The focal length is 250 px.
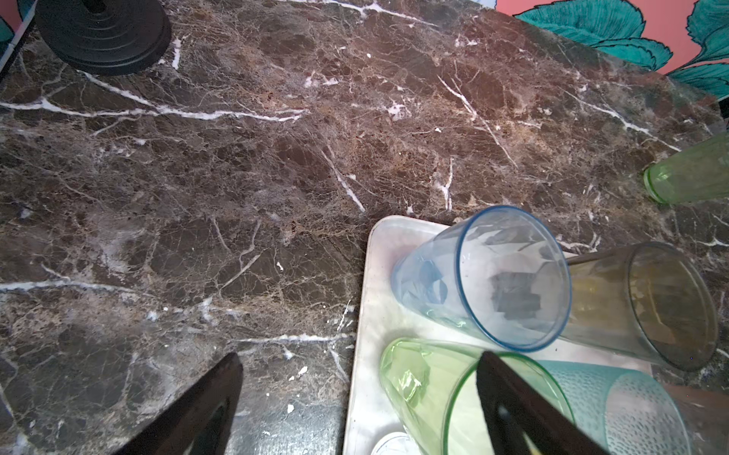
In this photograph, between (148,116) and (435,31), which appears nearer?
(148,116)

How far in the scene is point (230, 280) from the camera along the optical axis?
0.813 ft

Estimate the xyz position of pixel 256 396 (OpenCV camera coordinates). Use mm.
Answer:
(-92, 148, 230)

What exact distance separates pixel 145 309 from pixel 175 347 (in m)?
0.04

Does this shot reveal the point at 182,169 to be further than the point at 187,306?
Yes

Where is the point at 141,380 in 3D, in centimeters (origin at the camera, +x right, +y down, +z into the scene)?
(-18.2, 12.6, 21.4)

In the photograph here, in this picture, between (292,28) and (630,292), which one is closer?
(630,292)

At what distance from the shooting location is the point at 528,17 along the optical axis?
18.10 inches

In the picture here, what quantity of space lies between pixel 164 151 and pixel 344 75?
225 mm

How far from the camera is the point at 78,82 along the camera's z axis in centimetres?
25.8

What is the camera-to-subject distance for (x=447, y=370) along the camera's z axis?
0.491 ft

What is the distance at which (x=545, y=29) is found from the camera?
0.46 meters

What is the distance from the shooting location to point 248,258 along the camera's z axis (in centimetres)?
25.6

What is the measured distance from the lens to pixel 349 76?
33.7cm

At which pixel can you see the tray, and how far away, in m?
[365,300], 0.269 m

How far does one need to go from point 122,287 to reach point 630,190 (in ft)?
2.23

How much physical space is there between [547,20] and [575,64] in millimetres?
90

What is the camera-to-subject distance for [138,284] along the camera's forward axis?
230 millimetres
